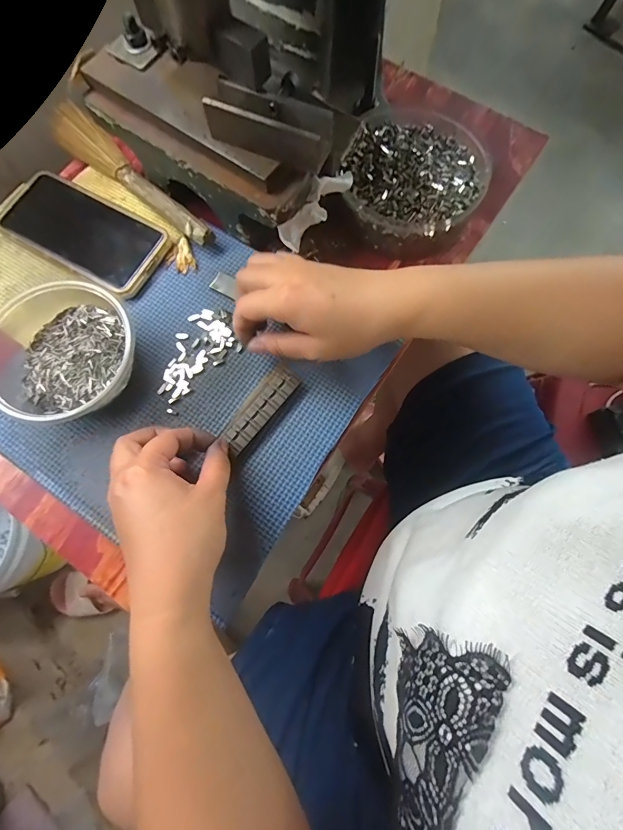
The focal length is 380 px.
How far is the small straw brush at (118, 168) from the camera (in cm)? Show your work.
Opposite edges: (55, 109), (196, 261)
Physical size parallel to the image plane ~ 20.0 cm
Size in pixels = sqrt((196 - 55)**2 + (261 - 109)**2) = 207 px
Depth = focal length * physical size / size in pixels = 380 * 20.0 / 207 = 36.7 cm
